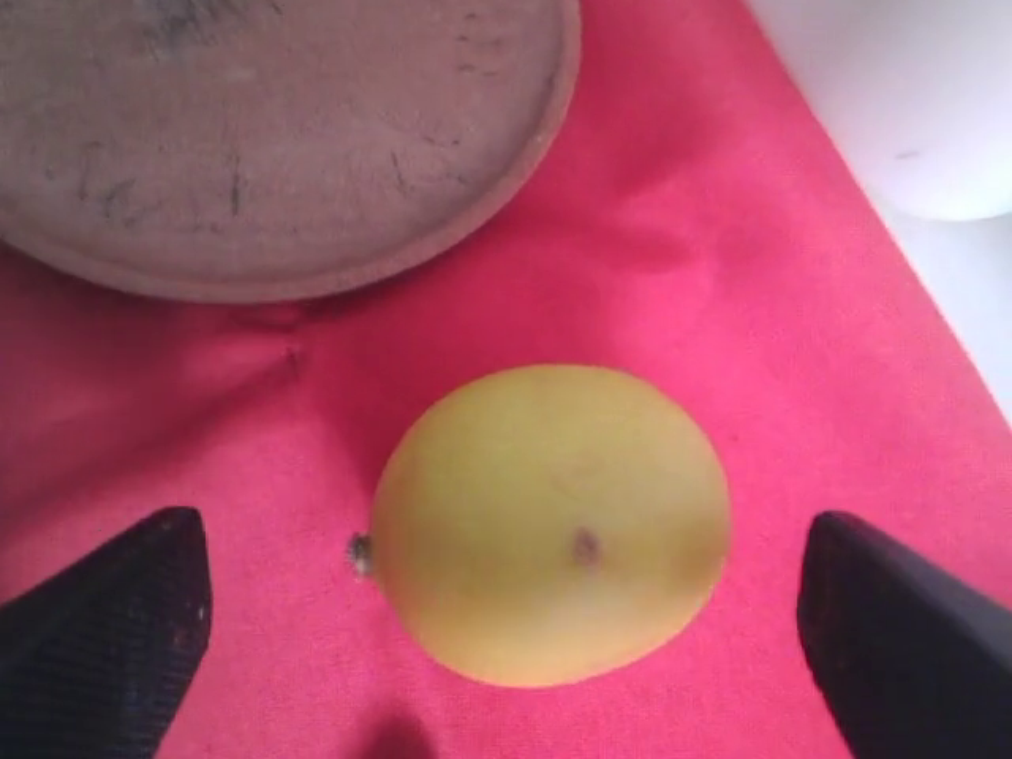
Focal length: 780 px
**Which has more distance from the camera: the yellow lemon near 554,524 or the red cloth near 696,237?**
the red cloth

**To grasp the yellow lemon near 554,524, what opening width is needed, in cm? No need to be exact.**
6 cm

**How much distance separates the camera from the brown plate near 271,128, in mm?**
173 mm

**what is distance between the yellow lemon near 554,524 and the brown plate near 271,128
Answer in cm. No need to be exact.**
11 cm

